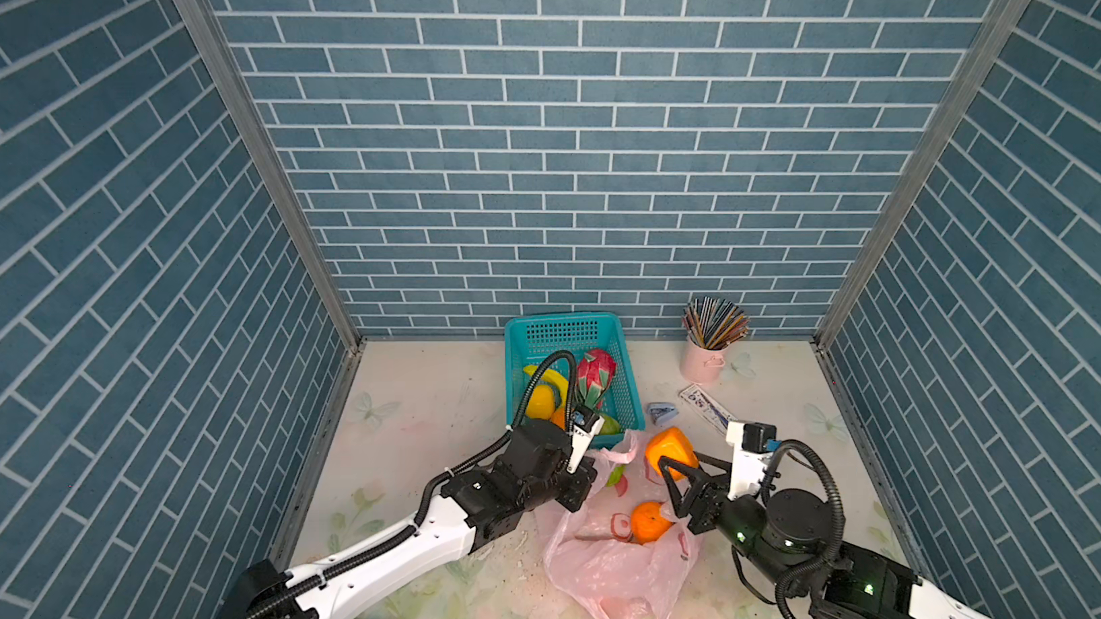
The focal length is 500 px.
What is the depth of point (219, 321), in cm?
79.9
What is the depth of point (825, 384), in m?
1.168
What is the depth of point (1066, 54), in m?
0.672
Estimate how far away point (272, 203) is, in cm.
94.8
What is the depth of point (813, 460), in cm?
45.0
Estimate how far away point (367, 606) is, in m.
0.473
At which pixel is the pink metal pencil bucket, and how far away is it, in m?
(700, 365), 1.091 m
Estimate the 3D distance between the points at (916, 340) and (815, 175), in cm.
37.0
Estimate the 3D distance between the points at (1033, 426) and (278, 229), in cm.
131.3
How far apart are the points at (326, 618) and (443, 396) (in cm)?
72.4
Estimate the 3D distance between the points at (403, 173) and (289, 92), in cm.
21.0
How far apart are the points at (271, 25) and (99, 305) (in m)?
0.497
